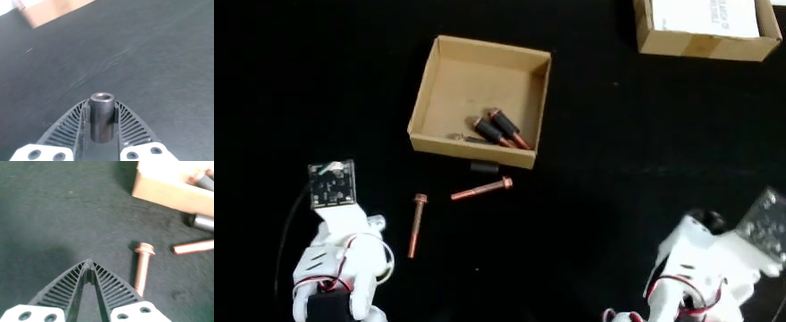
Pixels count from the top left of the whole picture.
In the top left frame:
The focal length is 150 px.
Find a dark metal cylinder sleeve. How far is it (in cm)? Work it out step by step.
Position in the image: (101, 117)
Opposite edges: (102, 92), (102, 143)
Span in the image = 143 - 92 = 51 px
True span ~ 4.2 cm
Distance from the camera = focal length * true span / span in the image = 150 * 4.2 / 51 = 12.4 cm
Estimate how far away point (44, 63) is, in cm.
30.9
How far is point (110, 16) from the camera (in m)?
0.367
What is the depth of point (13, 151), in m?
0.225
